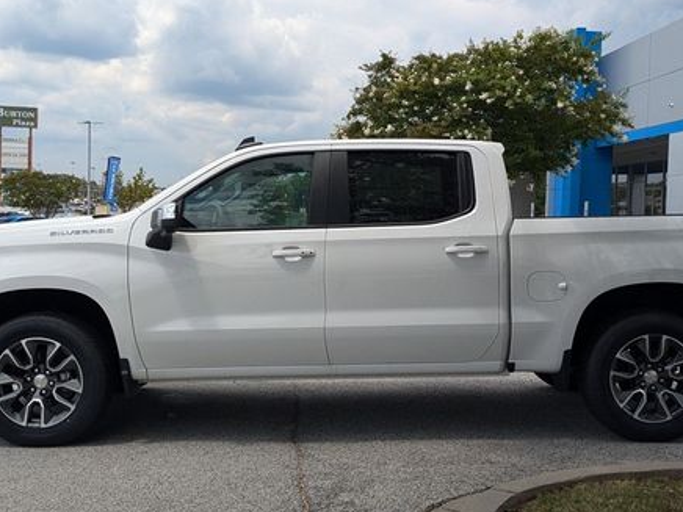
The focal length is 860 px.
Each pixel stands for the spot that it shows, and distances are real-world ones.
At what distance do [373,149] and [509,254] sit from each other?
118 cm

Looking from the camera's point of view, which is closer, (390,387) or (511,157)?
(390,387)

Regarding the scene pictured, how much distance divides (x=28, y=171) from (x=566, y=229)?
78375 mm

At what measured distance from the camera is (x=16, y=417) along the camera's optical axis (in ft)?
18.8

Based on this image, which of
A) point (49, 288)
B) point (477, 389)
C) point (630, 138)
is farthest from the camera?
point (630, 138)

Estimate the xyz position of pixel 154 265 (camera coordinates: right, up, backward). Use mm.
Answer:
(-1247, -62, -5710)

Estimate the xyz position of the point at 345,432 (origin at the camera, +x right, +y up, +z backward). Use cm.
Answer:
(3, -127, -617)

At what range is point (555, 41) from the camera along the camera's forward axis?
2460 cm

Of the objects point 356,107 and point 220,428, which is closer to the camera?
point 220,428

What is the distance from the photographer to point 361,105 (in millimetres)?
26629

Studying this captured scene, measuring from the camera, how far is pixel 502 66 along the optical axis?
23.5 metres

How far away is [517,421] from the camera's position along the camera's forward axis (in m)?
6.53

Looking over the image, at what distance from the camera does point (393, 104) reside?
80.2 feet

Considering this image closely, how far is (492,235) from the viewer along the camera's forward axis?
5.75 meters

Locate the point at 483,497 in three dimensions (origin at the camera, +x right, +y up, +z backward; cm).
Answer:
(73, -125, -444)

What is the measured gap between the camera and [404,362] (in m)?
5.78

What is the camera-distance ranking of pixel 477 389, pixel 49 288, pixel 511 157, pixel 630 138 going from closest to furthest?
pixel 49 288 < pixel 477 389 < pixel 511 157 < pixel 630 138

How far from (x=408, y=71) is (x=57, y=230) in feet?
67.7

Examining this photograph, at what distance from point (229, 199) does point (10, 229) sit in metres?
1.50

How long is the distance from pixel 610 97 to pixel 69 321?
22311mm

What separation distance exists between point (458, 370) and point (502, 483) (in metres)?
1.05

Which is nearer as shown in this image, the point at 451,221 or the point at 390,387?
the point at 451,221

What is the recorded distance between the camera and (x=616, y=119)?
80.8 ft
